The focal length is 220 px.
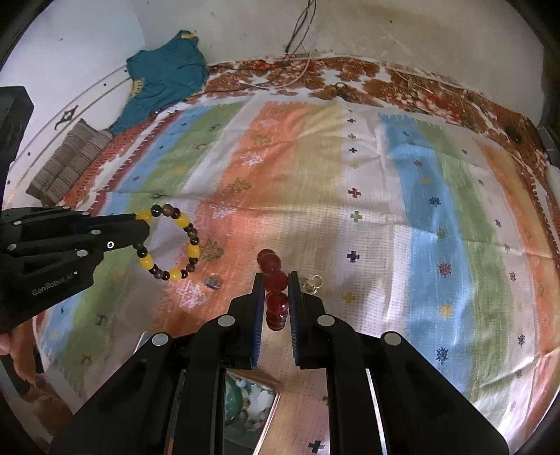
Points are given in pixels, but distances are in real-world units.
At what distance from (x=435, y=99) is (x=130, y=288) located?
0.976 meters

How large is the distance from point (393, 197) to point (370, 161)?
0.305 feet

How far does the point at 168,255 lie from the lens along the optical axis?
0.924 feet

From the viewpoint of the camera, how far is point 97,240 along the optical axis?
9.1 centimetres

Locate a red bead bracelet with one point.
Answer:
(273, 278)

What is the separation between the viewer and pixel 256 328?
79 millimetres

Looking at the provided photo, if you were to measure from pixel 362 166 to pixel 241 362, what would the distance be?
365 millimetres

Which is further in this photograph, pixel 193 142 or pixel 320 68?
pixel 320 68

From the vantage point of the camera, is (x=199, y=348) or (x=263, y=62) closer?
(x=199, y=348)

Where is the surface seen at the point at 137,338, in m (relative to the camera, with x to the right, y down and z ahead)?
(-0.186, 0.142, 0.208)

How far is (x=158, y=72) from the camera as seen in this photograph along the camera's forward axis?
2.139ft

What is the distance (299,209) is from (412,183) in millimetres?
215

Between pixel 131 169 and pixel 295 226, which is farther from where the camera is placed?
pixel 131 169

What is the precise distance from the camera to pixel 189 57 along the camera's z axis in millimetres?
694

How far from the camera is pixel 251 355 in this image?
0.067 metres

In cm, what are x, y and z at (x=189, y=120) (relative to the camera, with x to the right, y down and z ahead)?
(-26.7, -32.2, 53.9)

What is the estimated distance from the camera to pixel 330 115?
17.91 inches

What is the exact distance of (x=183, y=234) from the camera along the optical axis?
30.2cm
